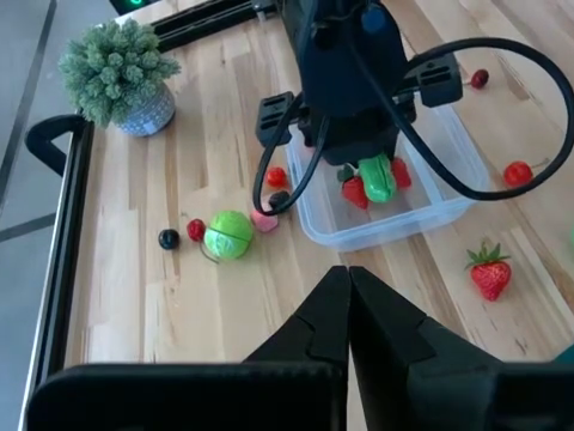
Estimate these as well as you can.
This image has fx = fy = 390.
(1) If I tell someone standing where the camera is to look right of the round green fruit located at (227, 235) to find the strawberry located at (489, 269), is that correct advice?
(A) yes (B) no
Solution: A
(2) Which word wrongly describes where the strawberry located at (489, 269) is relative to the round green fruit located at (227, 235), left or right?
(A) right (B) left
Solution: B
